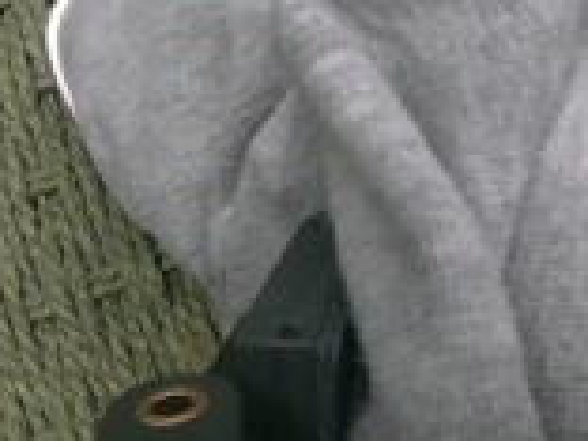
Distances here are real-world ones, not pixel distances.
how far apart the spot at 50,107 and the spot at 299,390
Reply in plain English. Answer: The straight-line distance between the spot at 50,107 and the spot at 299,390 is 13.3 cm.
how far apart the spot at 54,24 and the spot at 265,326
Reply in plain English. Answer: The straight-line distance between the spot at 54,24 and the spot at 265,326 is 13.3 cm.
how far apart the spot at 224,401 and the spot at 348,47
Reply in plain English. Answer: The straight-line distance between the spot at 224,401 and the spot at 348,47 is 3.7 cm.
Depth check: which is nearer the camera, the spot at 54,24 or the spot at 295,408? Reply in plain English. Answer: Weighing the spot at 54,24 against the spot at 295,408 for camera distance, the nearer is the spot at 295,408.
Quick one: the spot at 50,107 or the spot at 299,390, which is farther out from the camera? Reply in plain English. Answer: Between the spot at 299,390 and the spot at 50,107, the one lying at greater depth is the spot at 50,107.
Could you estimate how far the spot at 224,401 is from the camera? Reply in plain English. Answer: The spot at 224,401 lies at roughly 7.3 cm from the camera.
